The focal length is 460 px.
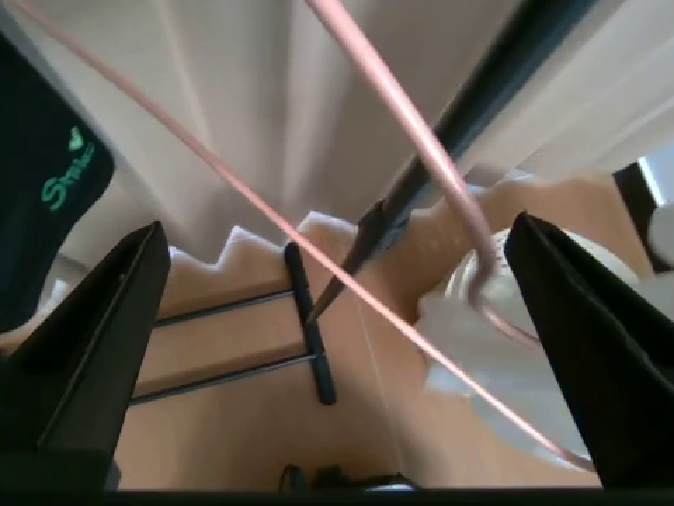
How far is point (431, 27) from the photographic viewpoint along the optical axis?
0.516m

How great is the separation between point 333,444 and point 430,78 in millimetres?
864

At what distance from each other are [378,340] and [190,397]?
490mm

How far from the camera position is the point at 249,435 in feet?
3.549

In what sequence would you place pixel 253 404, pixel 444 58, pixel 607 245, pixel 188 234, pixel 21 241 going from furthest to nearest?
pixel 607 245, pixel 253 404, pixel 188 234, pixel 444 58, pixel 21 241

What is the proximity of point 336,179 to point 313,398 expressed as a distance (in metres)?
0.540

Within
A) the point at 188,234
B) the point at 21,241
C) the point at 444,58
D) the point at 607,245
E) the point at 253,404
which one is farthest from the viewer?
the point at 607,245

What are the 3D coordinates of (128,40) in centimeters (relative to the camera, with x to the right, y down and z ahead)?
(-20.1, -20.5, 42.4)

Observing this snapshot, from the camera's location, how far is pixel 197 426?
1070 millimetres

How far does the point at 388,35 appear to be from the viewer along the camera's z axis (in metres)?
0.537

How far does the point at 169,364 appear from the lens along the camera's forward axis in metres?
1.099

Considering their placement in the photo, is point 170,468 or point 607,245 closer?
point 170,468

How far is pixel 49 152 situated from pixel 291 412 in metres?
0.875

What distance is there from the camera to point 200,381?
109.3 cm

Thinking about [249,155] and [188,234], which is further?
[188,234]

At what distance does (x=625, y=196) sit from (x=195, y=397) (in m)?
1.370

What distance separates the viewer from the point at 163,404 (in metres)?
1.073

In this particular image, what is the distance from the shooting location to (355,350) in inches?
46.37

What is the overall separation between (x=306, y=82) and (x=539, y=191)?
3.674 ft

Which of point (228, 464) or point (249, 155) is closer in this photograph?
point (249, 155)

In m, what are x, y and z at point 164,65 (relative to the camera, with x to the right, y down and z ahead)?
(-0.192, -0.208, 0.493)

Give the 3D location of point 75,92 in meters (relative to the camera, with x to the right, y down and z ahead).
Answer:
(-0.243, -0.149, 0.405)

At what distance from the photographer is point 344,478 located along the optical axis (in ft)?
3.495
